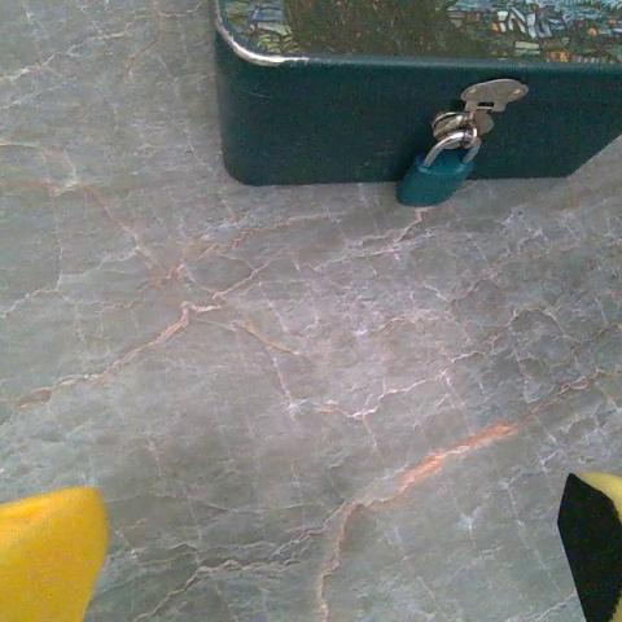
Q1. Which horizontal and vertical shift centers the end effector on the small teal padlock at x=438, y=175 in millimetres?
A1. 41 millimetres to the right and 33 millimetres up

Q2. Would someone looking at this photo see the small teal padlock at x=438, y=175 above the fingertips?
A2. yes

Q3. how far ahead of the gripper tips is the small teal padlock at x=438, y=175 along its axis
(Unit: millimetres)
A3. approx. 135 millimetres

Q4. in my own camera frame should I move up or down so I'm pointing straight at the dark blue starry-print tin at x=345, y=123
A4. up

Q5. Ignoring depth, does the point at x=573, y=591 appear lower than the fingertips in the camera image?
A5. yes

